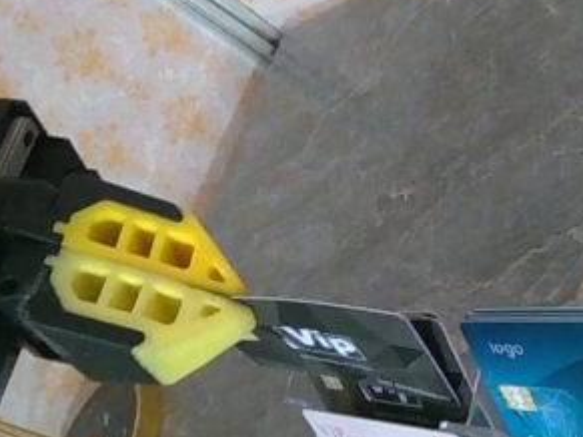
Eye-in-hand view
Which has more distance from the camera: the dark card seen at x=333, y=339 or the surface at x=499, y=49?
the surface at x=499, y=49
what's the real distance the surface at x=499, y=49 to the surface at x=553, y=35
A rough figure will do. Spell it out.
four centimetres
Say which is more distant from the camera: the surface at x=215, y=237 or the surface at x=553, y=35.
the surface at x=215, y=237
